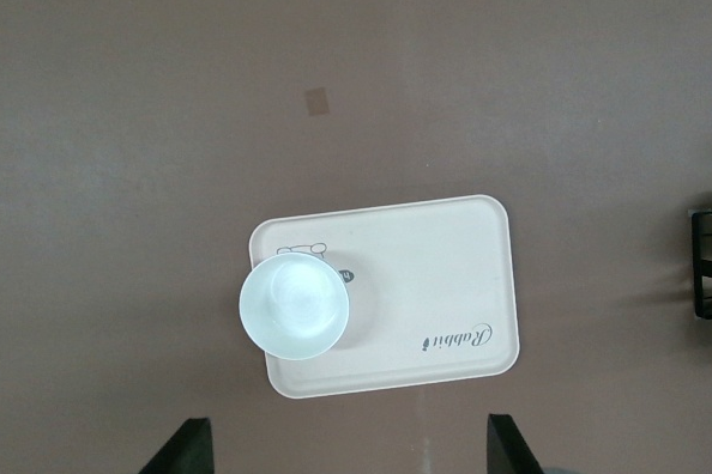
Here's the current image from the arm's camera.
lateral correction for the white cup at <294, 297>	left
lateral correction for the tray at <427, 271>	right
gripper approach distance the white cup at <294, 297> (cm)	37.5
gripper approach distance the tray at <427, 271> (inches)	15.4
